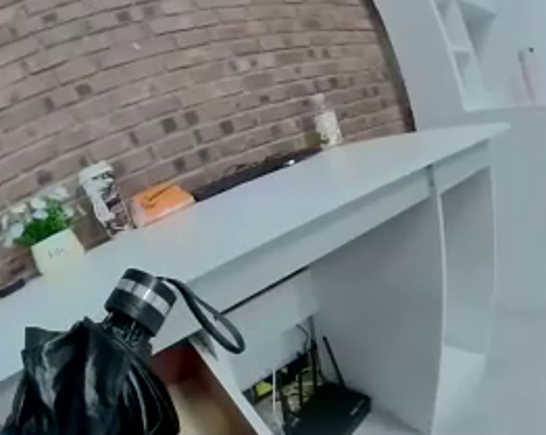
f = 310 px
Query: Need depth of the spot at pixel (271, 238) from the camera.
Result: 31.9 centimeters.
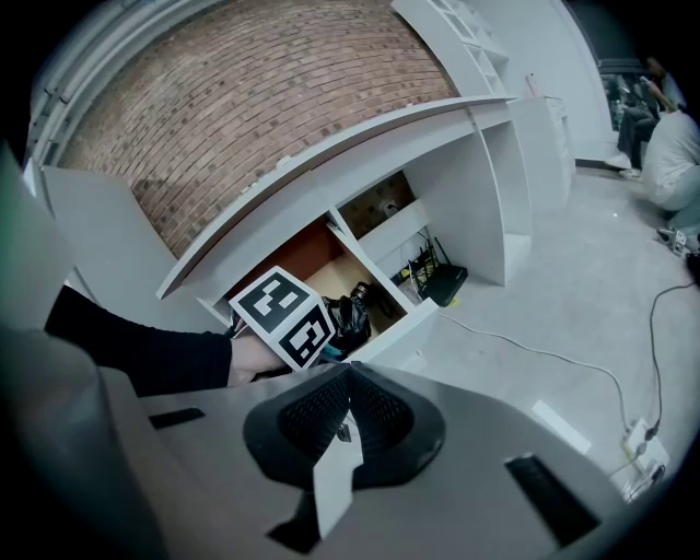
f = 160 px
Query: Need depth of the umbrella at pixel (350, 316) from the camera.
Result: 27.1 centimeters.
